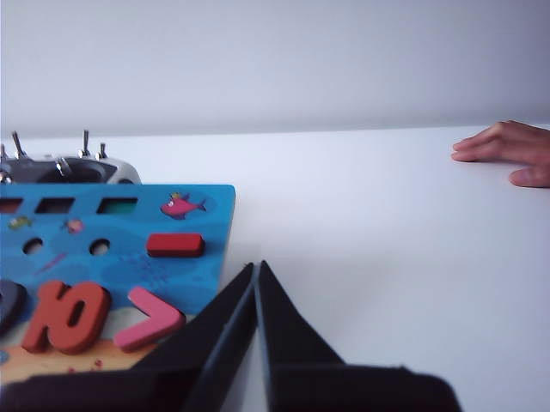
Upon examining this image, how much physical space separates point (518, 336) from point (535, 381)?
3.1cm

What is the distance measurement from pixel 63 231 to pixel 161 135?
0.365m

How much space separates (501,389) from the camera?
0.699 feet

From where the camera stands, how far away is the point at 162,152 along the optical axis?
51.8 cm

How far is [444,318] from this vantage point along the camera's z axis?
256mm

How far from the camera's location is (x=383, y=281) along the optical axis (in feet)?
0.943

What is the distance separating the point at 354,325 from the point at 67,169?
0.261m

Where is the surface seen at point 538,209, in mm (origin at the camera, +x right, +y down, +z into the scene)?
(238, 4, 362)

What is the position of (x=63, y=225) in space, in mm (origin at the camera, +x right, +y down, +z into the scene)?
(-144, 14, 260)

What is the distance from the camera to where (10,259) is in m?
0.244

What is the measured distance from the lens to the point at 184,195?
27.1 cm

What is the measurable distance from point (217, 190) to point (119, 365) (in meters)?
0.123

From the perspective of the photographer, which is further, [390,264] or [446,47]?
[446,47]

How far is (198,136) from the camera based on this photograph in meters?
0.561

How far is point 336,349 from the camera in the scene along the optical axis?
0.238 metres

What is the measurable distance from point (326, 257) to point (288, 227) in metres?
0.054

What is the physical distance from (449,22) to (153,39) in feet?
1.230

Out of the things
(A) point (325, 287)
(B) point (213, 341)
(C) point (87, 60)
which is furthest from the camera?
(C) point (87, 60)

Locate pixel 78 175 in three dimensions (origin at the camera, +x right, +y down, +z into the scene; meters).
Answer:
(-0.170, -0.025, 0.331)

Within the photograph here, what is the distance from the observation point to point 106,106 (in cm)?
57.4

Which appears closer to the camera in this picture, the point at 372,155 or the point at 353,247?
the point at 353,247

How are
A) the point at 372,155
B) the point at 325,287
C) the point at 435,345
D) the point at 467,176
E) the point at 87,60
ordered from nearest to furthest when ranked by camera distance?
the point at 435,345 < the point at 325,287 < the point at 467,176 < the point at 372,155 < the point at 87,60

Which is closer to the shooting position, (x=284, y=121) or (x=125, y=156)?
(x=125, y=156)
